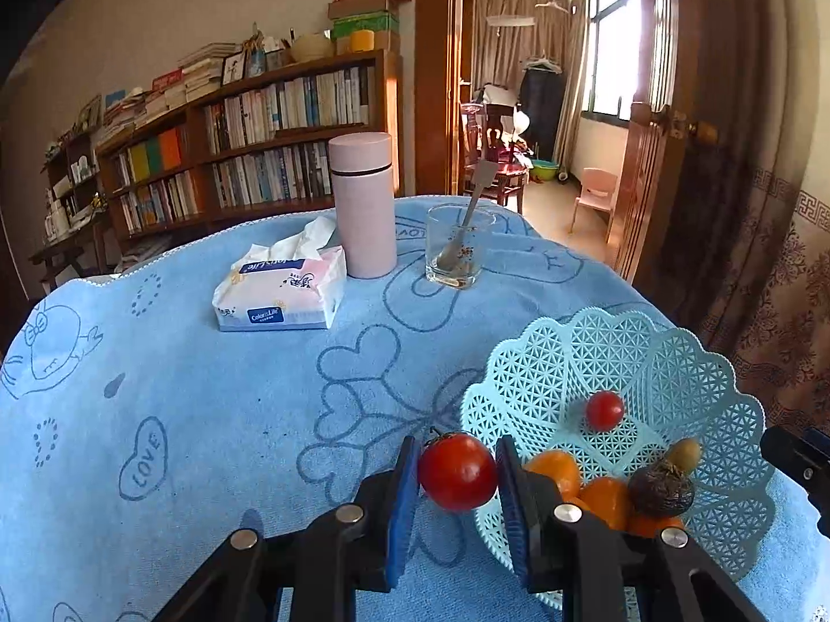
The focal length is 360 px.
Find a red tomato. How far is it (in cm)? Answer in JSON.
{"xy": [456, 468], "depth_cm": 11.0}
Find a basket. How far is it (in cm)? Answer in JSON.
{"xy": [678, 389], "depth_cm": 23.6}
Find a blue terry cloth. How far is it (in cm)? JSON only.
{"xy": [283, 421], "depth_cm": 24.2}
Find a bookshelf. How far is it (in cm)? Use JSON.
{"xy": [196, 171], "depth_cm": 103.7}
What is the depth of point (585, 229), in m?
2.65
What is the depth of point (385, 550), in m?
0.07
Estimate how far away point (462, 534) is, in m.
0.19
